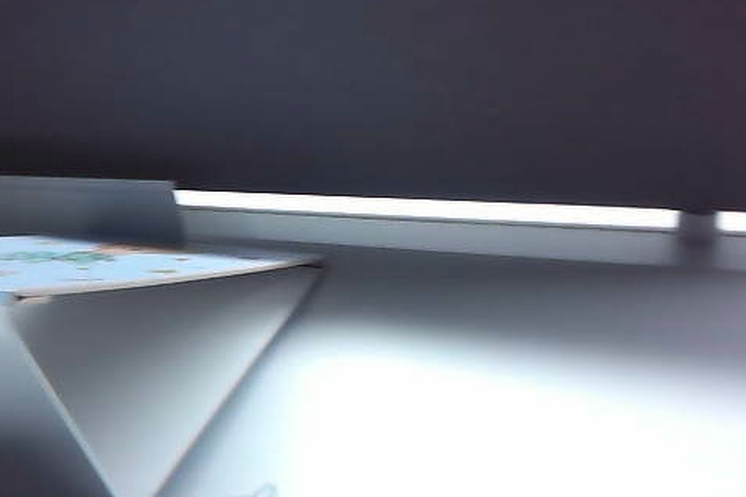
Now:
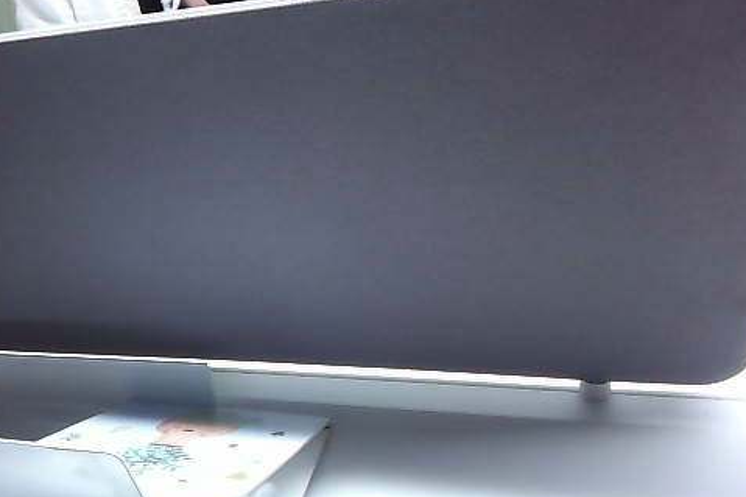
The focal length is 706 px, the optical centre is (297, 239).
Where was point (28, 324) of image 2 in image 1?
out of view
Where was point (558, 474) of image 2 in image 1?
[634, 328]
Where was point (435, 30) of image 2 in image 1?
out of view
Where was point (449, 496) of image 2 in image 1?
[472, 348]
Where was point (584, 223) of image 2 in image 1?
out of view
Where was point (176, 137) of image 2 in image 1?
out of view
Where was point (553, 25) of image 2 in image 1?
out of view
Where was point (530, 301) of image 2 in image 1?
[614, 80]
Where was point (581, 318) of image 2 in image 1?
[689, 107]
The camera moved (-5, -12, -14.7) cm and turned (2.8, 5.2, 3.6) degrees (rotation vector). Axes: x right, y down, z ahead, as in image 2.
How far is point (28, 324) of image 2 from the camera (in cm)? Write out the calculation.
In image 1: out of view, so can't triangulate
Depth ≈ 70.6 cm
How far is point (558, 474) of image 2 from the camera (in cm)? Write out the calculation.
In image 1: (634, 328)
Lens distortion: small
Without the rotation = (634, 328) rotated by (-2.8, -5.2, -3.6) degrees = (566, 340)
Shift in y = 340 − 474 = -134 px
Pixels from centre = 340 − 239 = 101 px
Depth = (focal length × move down − pixels from centre × move ahead) ÷ shift = (706 × (-12) − 101 × (-14.7)) ÷ (-134) = (-8472 − (-1484.7)) ÷ (-134) = -6987.3 ÷ (-134) = 52.1 cm
